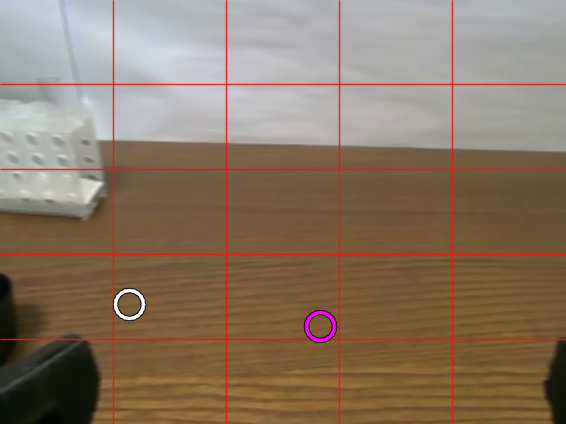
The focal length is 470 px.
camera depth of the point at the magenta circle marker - 34.6 centimetres
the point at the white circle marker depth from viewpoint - 36.2 centimetres
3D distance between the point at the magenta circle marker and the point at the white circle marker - 14.6 centimetres
